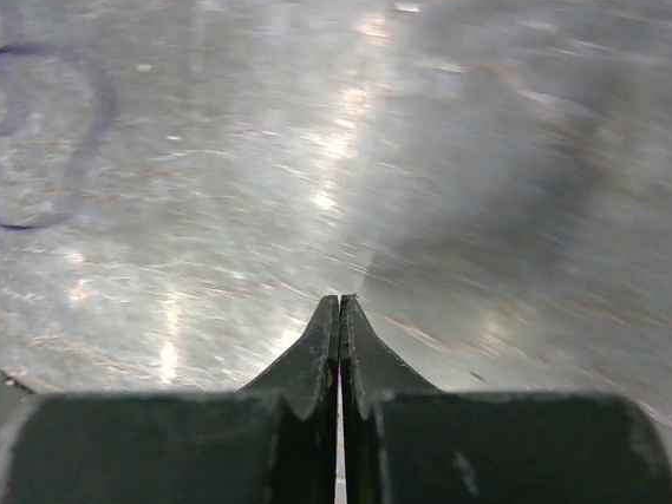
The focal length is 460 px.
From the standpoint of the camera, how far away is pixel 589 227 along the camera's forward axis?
12.7cm

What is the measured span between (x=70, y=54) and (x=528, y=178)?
0.559 feet

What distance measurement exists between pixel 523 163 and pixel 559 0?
0.04 metres

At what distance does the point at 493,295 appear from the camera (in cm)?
14.6

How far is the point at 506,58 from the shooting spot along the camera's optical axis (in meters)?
0.12

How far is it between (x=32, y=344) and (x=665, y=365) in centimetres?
30.3

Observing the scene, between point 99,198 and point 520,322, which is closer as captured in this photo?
point 520,322

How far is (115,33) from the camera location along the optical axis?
16.4cm

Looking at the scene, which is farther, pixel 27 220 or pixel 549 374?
pixel 27 220

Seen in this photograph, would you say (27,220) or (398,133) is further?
(27,220)

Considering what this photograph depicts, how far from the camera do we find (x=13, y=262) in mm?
241

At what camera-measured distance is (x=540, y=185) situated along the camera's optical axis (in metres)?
0.13

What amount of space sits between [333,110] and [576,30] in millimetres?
69

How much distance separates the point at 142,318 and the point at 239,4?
0.476 ft

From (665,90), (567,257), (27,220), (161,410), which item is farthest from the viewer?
(27,220)

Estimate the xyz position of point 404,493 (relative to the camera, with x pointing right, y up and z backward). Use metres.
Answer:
(0.004, -0.016, -0.030)

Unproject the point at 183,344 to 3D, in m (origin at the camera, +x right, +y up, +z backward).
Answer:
(-0.070, -0.042, -0.214)

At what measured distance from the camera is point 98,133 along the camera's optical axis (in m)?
0.18

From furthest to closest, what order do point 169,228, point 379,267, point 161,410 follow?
point 169,228, point 379,267, point 161,410

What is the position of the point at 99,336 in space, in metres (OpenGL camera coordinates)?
(-0.121, -0.043, -0.237)

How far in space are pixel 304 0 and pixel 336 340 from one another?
0.322 feet

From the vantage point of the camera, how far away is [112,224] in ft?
0.66

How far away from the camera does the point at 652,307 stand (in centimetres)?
12.9
